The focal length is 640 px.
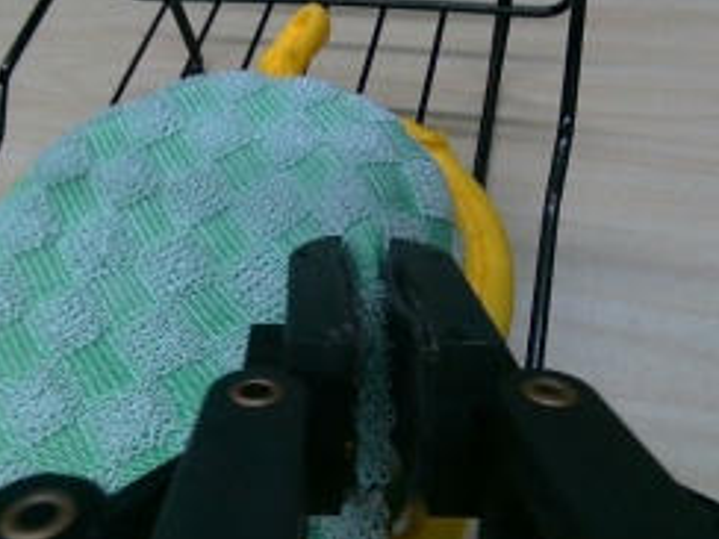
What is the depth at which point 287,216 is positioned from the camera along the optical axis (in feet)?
0.361

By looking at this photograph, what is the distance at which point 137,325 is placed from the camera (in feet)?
0.363

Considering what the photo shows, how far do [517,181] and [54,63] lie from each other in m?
0.185

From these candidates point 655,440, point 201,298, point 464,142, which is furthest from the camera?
point 464,142

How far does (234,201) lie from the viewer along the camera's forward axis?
113 mm

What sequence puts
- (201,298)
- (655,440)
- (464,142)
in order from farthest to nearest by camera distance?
(464,142) > (655,440) > (201,298)

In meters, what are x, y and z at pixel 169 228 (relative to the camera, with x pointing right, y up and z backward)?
(-0.033, 0.007, -0.109)

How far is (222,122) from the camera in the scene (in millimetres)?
126

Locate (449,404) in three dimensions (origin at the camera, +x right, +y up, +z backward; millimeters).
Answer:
(10, -16, -75)

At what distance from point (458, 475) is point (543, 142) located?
0.486ft

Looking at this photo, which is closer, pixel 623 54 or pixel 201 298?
pixel 201 298

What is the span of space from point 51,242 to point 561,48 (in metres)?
0.179

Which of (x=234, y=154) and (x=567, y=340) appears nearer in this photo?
(x=234, y=154)

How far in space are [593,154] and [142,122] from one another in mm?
135

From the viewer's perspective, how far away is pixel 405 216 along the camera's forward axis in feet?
0.375

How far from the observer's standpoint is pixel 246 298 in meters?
0.100

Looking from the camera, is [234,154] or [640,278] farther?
[640,278]

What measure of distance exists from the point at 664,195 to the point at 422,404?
0.471 feet

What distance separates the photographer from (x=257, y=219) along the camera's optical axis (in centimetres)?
11.0

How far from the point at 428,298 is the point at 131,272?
0.178 feet

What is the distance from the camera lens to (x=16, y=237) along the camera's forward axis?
0.109 metres

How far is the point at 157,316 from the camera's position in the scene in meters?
0.102

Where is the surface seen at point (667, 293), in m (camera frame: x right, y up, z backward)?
(0.081, -0.006, -0.176)
